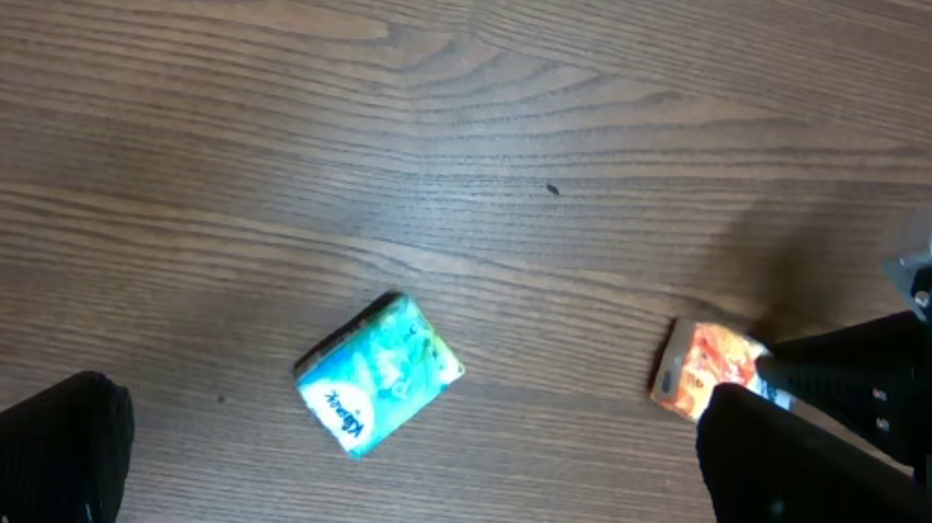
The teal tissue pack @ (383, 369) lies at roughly 12 in from the camera.
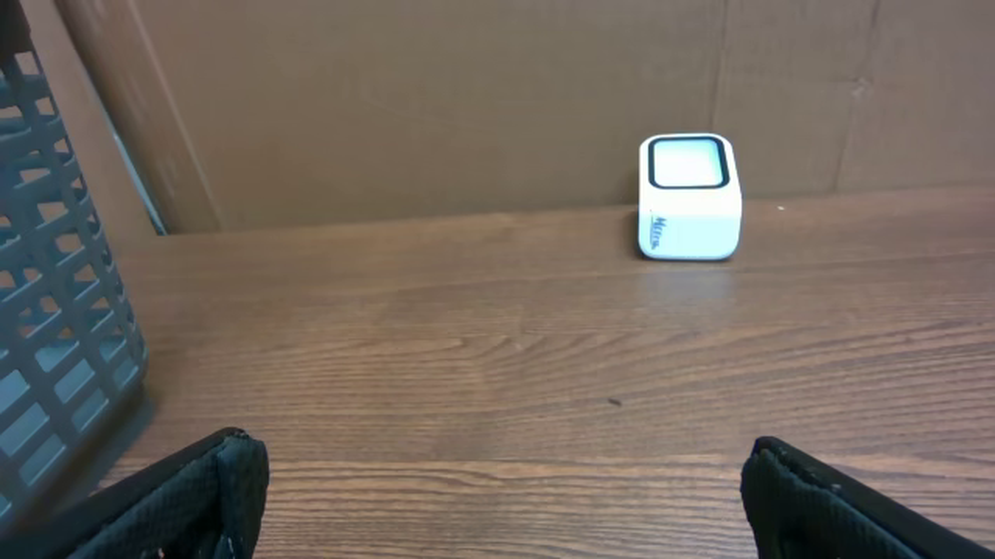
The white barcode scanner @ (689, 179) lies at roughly 19 in from the camera.
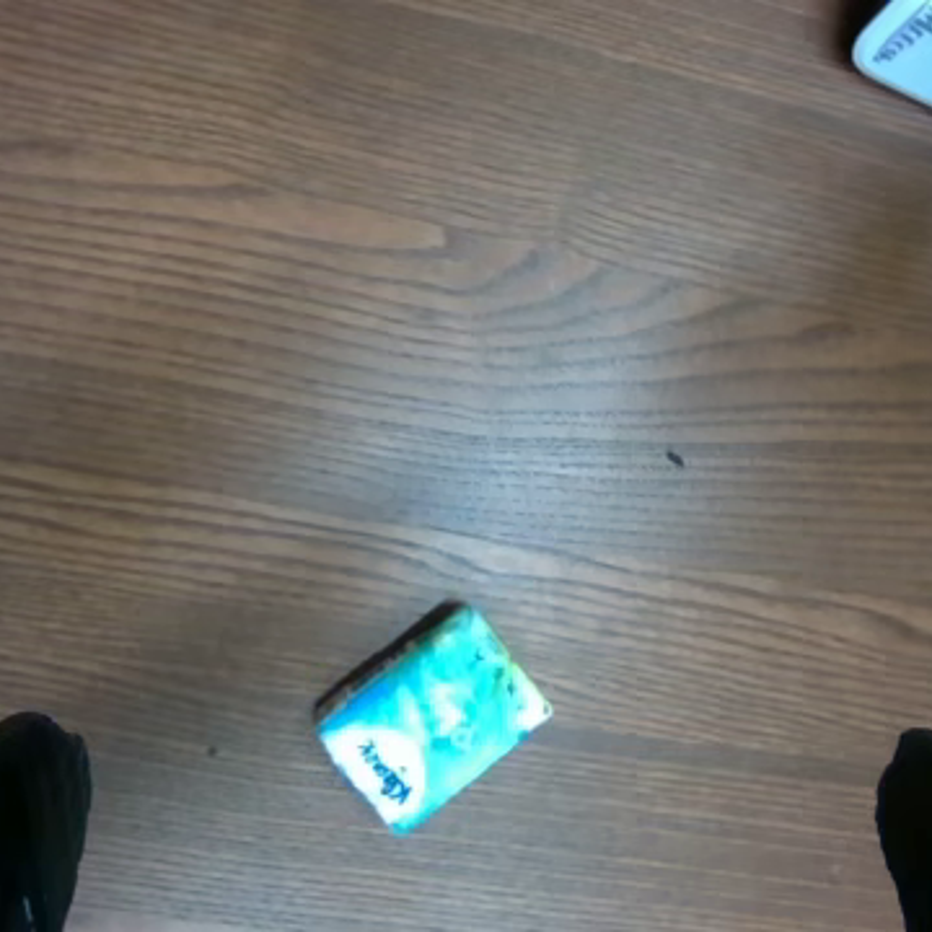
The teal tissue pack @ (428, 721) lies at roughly 12 in from the camera.
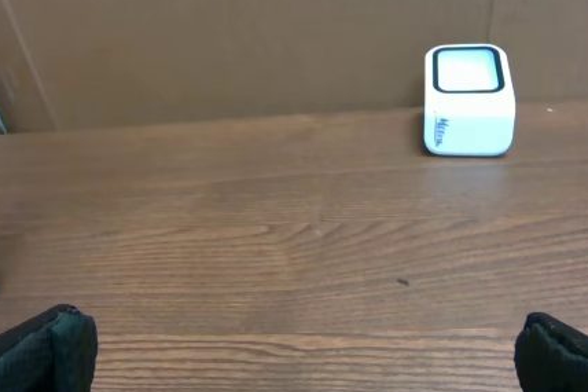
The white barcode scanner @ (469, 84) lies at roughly 19 in from the camera.
